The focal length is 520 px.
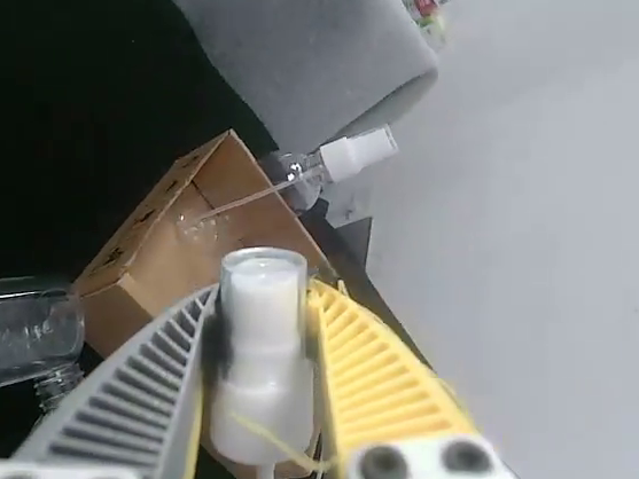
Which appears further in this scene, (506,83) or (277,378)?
(506,83)

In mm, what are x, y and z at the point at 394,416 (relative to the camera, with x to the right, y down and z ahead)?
(13, 30, 90)

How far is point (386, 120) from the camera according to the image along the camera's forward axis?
0.509 m

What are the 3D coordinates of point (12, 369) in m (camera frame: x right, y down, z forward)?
(-0.122, 0.052, 0.205)

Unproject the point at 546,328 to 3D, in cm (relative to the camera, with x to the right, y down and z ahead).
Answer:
(42.5, 16.6, 100.6)

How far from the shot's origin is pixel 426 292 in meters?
1.235

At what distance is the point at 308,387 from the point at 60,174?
0.214 meters

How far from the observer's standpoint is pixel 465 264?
1229mm

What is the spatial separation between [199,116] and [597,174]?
105.5cm

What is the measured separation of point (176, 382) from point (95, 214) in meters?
0.216

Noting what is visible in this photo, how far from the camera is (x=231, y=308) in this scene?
0.120 meters

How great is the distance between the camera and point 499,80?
1.639m

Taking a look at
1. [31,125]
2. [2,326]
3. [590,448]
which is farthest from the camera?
[590,448]

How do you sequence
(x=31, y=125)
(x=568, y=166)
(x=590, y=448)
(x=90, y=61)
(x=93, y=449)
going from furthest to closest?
(x=568, y=166), (x=590, y=448), (x=90, y=61), (x=31, y=125), (x=93, y=449)

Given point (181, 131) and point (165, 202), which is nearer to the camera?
point (165, 202)

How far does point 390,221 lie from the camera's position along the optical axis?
1505mm

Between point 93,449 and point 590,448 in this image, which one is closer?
point 93,449

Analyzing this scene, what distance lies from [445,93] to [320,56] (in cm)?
143.5

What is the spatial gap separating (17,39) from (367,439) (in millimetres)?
300

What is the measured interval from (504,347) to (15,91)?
37.71 inches

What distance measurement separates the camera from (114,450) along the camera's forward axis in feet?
0.262

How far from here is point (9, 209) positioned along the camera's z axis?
244 mm

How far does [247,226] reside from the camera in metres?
0.351
